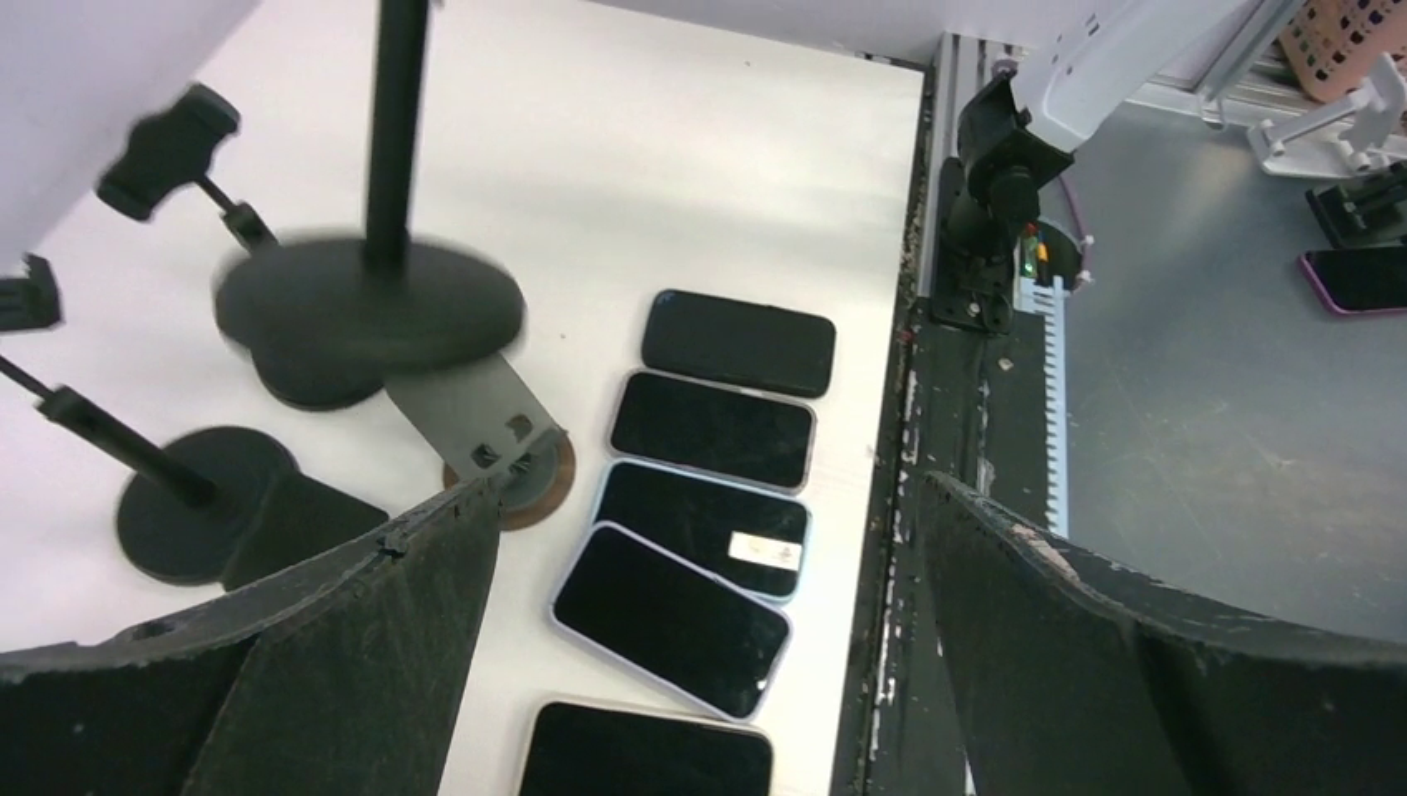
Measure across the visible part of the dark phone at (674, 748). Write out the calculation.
Real size ≈ 14.4 cm
Opposite edges: (530, 748), (770, 748)
Size in pixels = 770 − 530 = 240 px
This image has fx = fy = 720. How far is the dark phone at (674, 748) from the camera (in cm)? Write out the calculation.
Distance = focal length × real size ÷ size in pixels = 720 × 14.4 ÷ 240 = 43.2 cm
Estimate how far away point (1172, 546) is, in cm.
52.5
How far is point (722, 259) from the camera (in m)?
0.63
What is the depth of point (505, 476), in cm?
45.8
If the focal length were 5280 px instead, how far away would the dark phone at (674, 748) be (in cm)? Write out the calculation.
Distance = focal length × real size ÷ size in pixels = 5280 × 14.4 ÷ 240 = 316.8 cm
